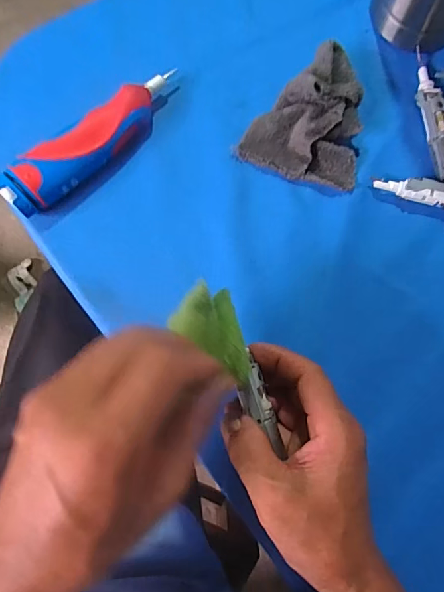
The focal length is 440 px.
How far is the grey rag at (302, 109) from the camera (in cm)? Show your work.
Opposite edges: (328, 40), (328, 189)
Real size ≈ 11.7 cm
Size in the image = 189 - 40 = 149 px
Distance from the camera = focal length * real size / size in the image = 440 * 11.7 / 149 = 34.6 cm
